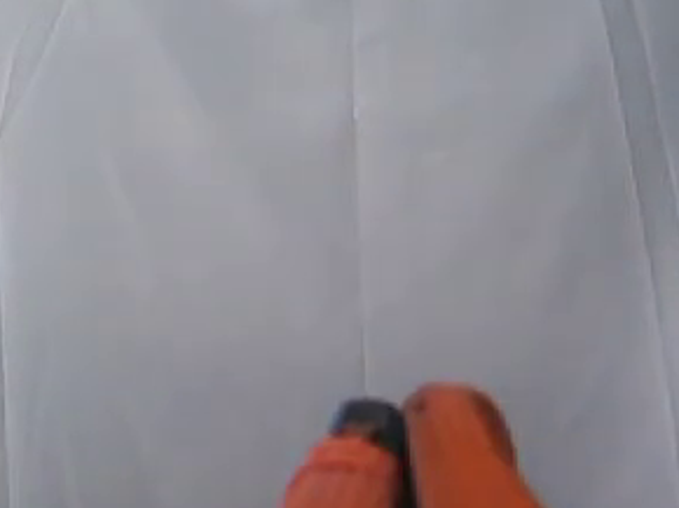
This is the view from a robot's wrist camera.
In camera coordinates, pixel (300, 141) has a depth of 0.77 metres.
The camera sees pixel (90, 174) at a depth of 0.78 metres.
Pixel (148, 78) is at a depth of 0.77 metres.
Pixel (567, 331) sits 0.78 metres from the camera.
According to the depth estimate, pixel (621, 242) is 0.77 metres from the camera.
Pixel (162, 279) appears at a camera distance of 0.79 metres.
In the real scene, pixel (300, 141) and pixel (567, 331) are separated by 0.22 metres, point to point.
